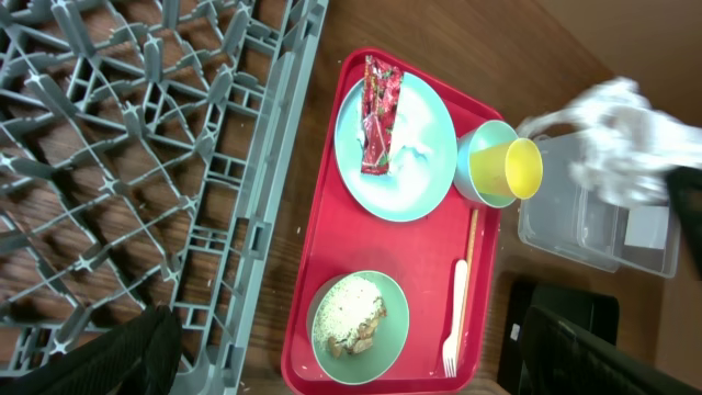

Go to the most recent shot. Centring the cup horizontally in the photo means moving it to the left.
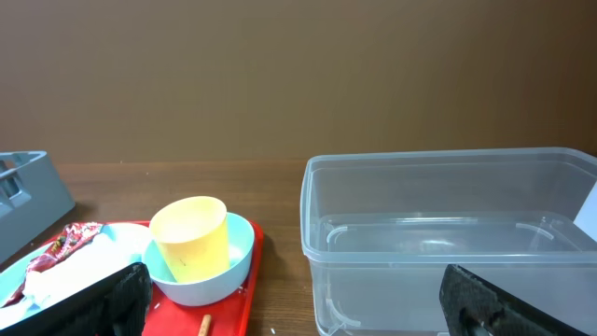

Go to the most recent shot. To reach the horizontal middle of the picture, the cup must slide right.
